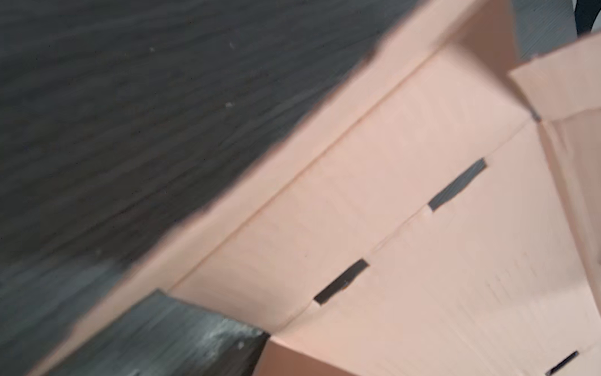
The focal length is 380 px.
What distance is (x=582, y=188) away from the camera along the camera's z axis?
110 millimetres

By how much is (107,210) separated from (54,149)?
0.02 m

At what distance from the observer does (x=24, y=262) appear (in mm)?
86

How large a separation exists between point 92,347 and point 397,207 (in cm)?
8.2

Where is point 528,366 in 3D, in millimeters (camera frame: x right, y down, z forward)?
(106, 77, 161)

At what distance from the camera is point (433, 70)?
0.08m

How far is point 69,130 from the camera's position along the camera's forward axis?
0.305ft

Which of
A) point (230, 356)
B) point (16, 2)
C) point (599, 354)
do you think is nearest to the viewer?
point (16, 2)

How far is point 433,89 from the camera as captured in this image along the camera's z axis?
0.277 feet

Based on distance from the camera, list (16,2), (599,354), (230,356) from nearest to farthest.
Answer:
1. (16,2)
2. (230,356)
3. (599,354)

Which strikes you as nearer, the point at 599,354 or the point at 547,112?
the point at 547,112

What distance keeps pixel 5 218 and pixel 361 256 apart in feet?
0.27

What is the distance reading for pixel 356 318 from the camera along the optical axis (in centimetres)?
12.3

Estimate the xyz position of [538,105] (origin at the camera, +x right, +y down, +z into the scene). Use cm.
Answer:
(6.0, -1.9, 9.1)

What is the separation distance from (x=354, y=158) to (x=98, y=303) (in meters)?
0.07

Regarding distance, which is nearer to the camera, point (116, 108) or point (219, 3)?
point (116, 108)

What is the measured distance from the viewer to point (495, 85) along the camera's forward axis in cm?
8.7

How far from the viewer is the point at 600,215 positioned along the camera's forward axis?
117 millimetres

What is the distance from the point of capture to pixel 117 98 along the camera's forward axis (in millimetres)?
100

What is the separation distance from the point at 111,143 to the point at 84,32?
24 millimetres

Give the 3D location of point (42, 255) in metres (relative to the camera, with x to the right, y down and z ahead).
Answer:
(-0.055, 0.014, 0.088)

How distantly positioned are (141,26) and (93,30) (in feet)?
0.04

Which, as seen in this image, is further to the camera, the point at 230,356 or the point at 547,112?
the point at 230,356
